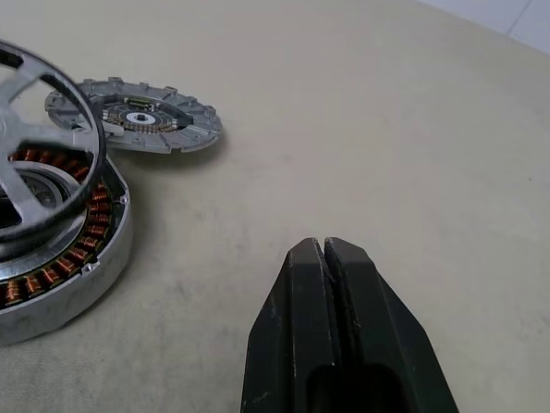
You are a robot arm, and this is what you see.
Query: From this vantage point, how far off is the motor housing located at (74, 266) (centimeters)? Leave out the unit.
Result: 12.7
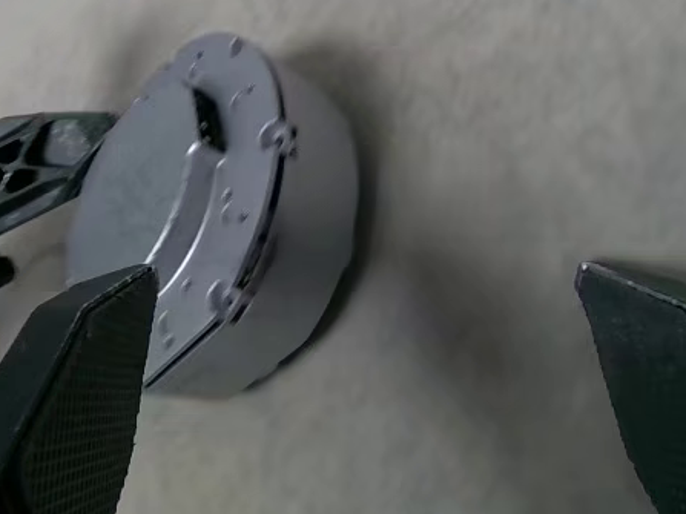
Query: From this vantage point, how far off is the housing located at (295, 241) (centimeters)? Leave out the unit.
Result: 11.7
